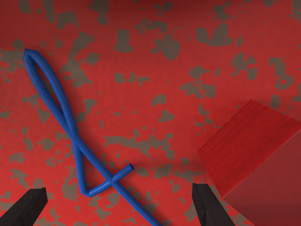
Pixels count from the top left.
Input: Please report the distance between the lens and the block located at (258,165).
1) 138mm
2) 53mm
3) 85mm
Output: 3
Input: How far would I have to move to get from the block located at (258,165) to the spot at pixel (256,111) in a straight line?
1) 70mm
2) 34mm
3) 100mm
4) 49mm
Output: 2
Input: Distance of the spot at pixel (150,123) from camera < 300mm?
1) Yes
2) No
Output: 1
